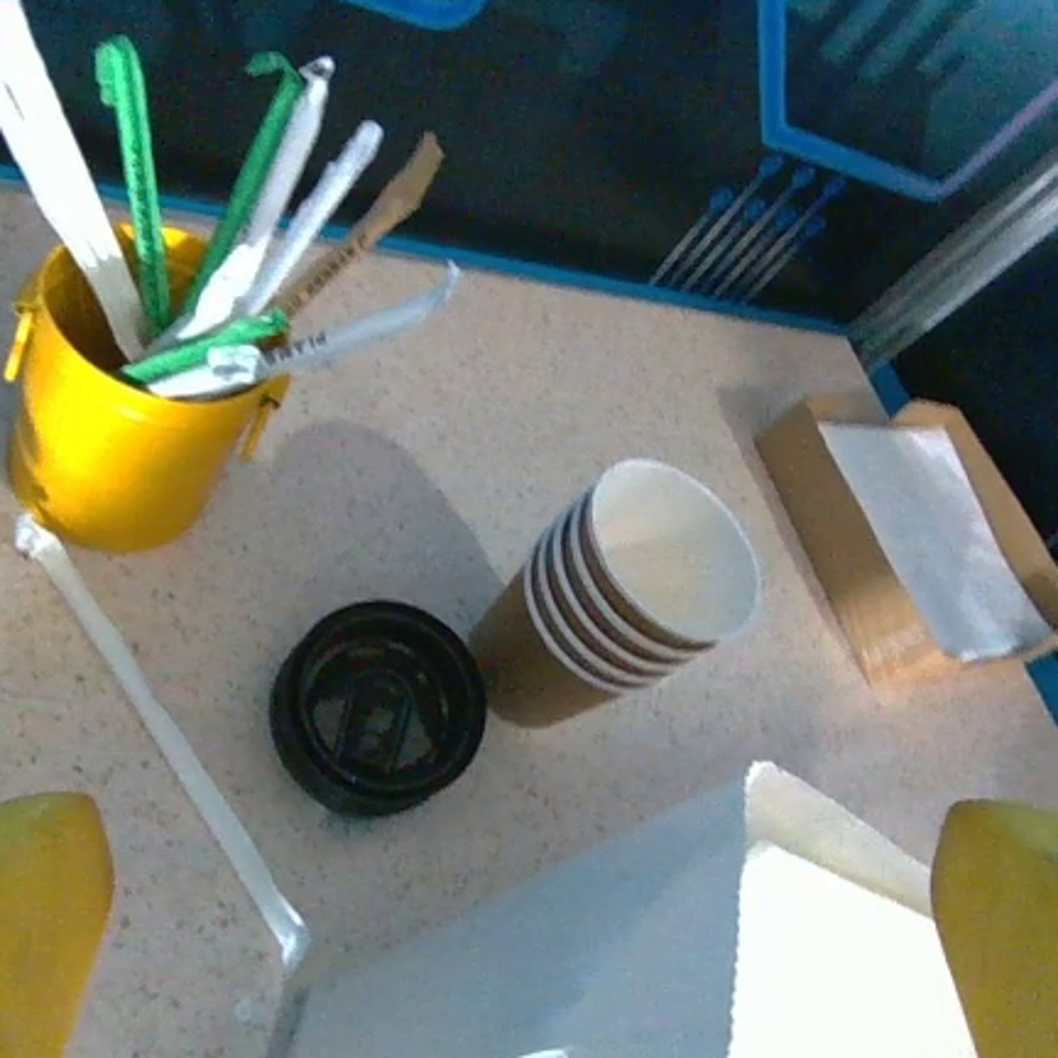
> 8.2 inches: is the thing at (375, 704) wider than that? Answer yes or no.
no
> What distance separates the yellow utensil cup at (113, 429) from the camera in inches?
roughly 14.2 inches
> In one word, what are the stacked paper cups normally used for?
Drinking
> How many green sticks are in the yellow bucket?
There are three green sticks in the bucket.
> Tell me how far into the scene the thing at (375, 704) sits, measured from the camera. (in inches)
roughly 16.7 inches
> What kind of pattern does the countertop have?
Small speckles
